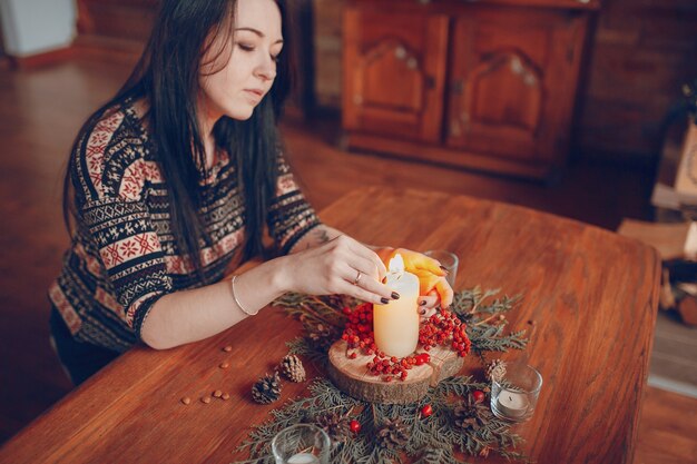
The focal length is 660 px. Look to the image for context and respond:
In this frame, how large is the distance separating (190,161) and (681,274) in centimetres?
154

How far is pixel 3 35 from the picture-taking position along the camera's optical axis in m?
5.39

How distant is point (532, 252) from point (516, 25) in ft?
6.73

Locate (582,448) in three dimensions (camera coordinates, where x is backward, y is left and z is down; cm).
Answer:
(-87, -31, 29)

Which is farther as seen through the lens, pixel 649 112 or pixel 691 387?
pixel 649 112

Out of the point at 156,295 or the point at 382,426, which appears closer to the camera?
the point at 382,426

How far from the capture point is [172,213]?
125 centimetres

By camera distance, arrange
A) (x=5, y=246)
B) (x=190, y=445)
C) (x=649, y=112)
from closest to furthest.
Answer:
(x=190, y=445), (x=5, y=246), (x=649, y=112)

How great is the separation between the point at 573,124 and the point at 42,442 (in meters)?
3.18

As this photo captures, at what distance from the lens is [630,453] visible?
2.94 feet

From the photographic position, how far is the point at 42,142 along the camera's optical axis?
3.99 m

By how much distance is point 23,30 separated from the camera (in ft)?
17.6

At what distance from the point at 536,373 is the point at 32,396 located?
5.40 ft

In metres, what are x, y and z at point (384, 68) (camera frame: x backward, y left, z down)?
(-3.51, -0.19, -0.87)

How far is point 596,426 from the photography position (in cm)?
91

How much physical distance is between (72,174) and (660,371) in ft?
5.26

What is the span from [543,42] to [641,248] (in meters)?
1.96

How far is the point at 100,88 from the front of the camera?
197 inches

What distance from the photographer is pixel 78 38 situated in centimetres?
582

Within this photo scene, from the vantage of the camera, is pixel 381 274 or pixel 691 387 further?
pixel 691 387

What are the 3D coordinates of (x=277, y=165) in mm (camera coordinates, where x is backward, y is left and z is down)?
(-1454, 156, -147)

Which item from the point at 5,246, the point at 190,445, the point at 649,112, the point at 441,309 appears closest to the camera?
the point at 190,445

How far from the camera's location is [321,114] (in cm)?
445
